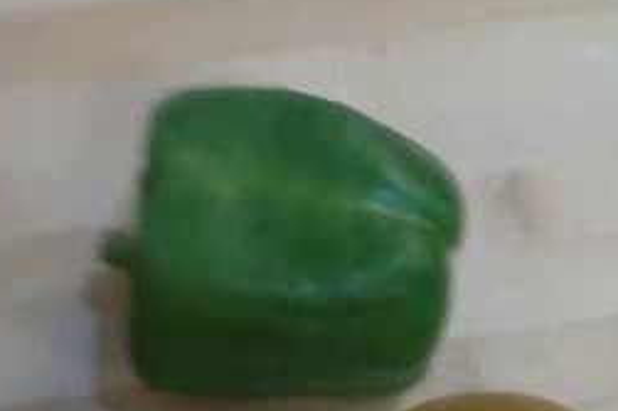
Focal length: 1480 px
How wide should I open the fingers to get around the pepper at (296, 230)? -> 9 cm.
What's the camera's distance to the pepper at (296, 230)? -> 34 cm.
